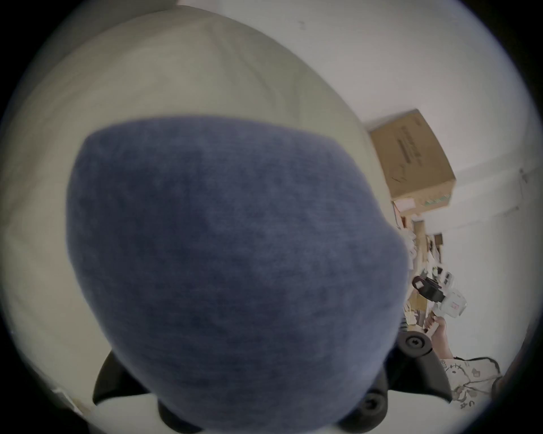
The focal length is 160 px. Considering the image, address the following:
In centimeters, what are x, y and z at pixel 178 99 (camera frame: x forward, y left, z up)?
(14.7, 12.1, 15.3)

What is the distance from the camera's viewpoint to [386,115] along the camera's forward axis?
0.834m

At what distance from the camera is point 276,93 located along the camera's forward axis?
0.279 m

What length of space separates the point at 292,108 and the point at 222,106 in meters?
0.178

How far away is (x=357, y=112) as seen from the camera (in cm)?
87.8

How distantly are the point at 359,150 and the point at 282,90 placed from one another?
0.400 metres

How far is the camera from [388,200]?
700 mm

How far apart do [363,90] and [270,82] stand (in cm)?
87.9

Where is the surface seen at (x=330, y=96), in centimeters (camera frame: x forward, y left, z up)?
(54.1, -25.5, 52.8)

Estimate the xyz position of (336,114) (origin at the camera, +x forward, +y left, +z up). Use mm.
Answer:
(491, -242, 389)

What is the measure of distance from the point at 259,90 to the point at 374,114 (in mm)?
1112

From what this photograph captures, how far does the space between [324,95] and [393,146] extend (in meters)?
0.769

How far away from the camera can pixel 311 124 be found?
0.328m

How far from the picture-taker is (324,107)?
0.427 m

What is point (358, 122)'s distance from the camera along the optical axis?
75.1 centimetres

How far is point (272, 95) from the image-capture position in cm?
26.7

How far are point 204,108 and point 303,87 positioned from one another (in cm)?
38.5

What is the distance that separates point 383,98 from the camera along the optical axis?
71.1cm
